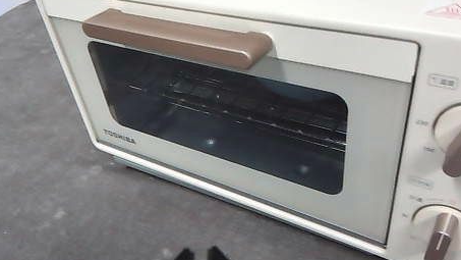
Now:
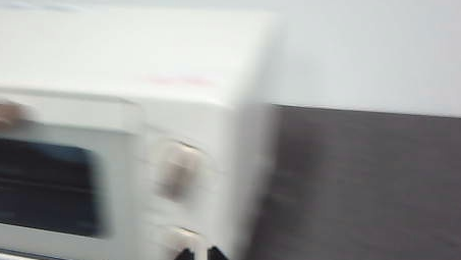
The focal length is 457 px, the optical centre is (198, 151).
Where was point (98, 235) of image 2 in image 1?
[335, 192]
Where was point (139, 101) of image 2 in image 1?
[444, 46]
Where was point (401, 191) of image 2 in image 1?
out of view
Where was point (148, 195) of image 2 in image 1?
[416, 161]
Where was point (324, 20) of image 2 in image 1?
out of view
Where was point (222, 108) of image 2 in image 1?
out of view
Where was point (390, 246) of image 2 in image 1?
out of view
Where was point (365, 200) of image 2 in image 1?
out of view
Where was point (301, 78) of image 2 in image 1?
out of view
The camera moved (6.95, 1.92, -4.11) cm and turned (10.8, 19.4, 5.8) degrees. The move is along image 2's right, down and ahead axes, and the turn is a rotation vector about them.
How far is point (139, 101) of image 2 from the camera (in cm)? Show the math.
In image 1: (444, 46)
Lens distortion: small
Corrected for the turn = (444, 46) rotated by (-10.8, -19.4, -5.8) degrees = (260, 127)
Disparity in x = 260 - 139 = 121 px
Pixels from centre = 260 - 198 = 62 px
Depth = (focal length * move right - pixels from centre * move ahead) / disparity = (457 * 6.95 - 62 * (-4.11)) / 121 = (3176.15 - (-254.82)) / 121 = 3430.97 / 121 = 28.4 cm
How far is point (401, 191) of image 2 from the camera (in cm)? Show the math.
In image 1: out of view, so can't triangulate
Depth ≈ 53.0 cm
